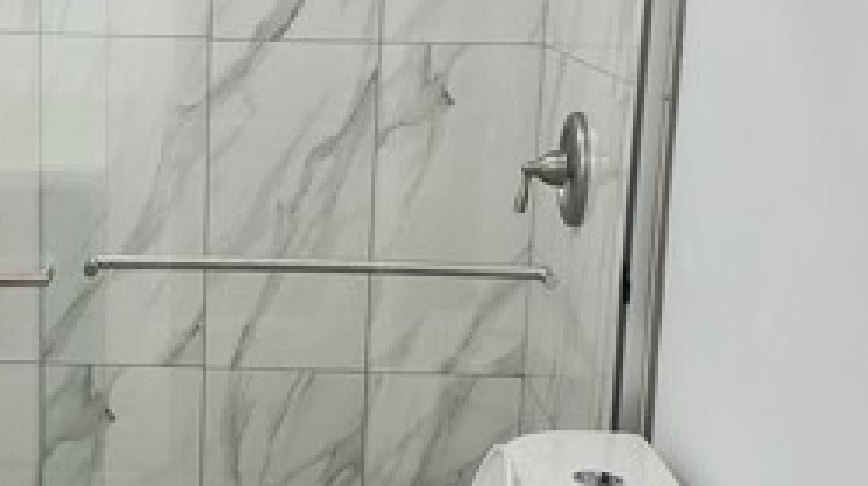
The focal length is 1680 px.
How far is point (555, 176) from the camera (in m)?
2.615
